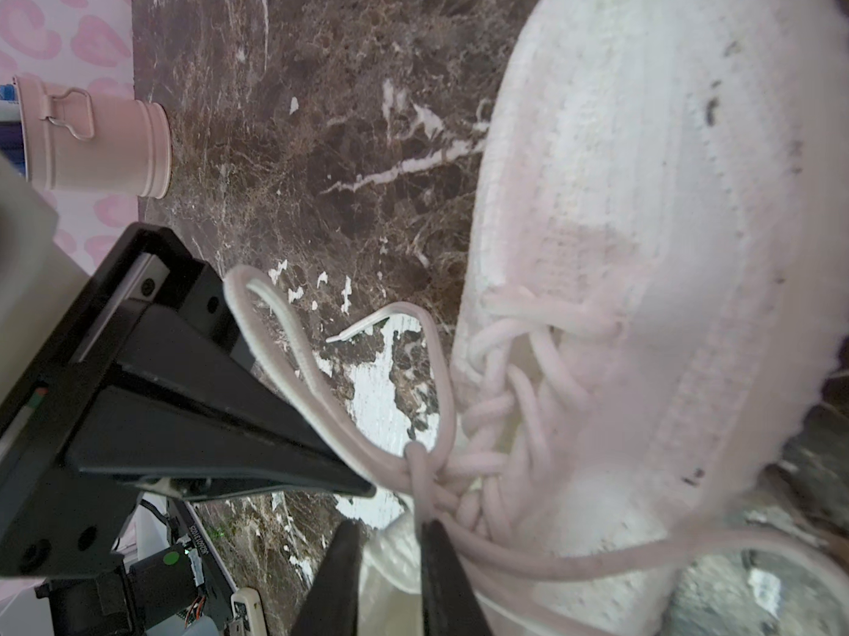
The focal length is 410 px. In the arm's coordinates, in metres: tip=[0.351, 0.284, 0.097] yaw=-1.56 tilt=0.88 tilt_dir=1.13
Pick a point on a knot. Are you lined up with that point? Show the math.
Knot: at (416, 453)
Spot straight below the gripper: (430, 516)
Offset right in the picture ≈ -0.009 m
Offset up in the picture ≈ 0.011 m
Picture right, in the arm's axes = (cos(yaw), sin(yaw)) = (cos(-1.56), sin(-1.56)) = (0.011, -1.000)
Picture up, in the arm's axes = (-sin(yaw), cos(yaw)) = (1.000, 0.011)
Move = offset right · picture right + offset up · picture up = -0.009 · (0.011, -1.000) + 0.011 · (1.000, 0.011) = (0.011, 0.009) m
Target = tip + move = (0.351, 0.284) + (0.011, 0.009) = (0.362, 0.293) m
Length of the move = √(0.011² + 0.009²) = 0.014 m
Lined up (within 0.02 m)? 0.014 < 0.02, so yes
